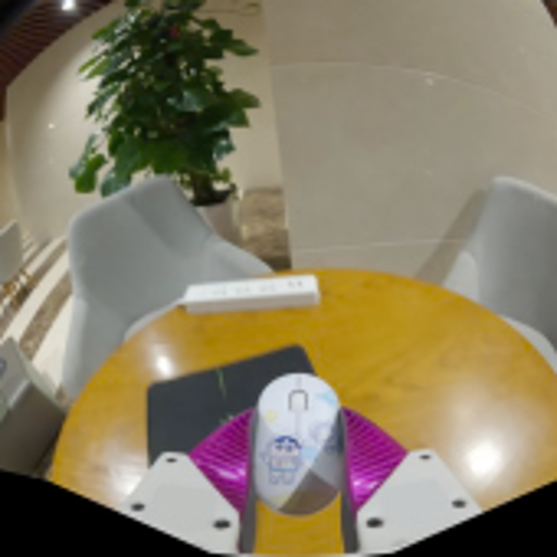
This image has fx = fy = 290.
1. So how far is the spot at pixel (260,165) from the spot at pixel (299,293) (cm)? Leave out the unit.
348.9
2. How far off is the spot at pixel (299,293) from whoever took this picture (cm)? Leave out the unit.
47.4
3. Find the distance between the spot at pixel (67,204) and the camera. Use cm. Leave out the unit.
346.4
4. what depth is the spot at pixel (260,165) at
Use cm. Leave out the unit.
359.8
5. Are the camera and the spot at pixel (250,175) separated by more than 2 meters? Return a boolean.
True
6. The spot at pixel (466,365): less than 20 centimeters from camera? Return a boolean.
False
